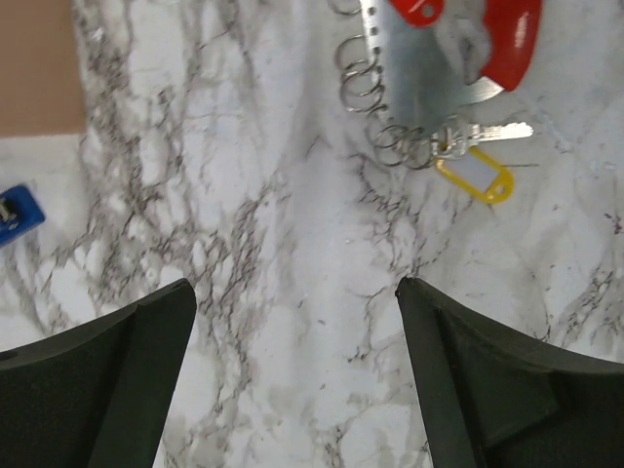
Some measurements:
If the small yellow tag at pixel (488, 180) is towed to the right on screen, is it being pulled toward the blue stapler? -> no
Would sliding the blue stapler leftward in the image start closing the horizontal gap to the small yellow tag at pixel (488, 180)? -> no
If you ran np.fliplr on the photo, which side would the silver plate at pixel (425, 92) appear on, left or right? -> left
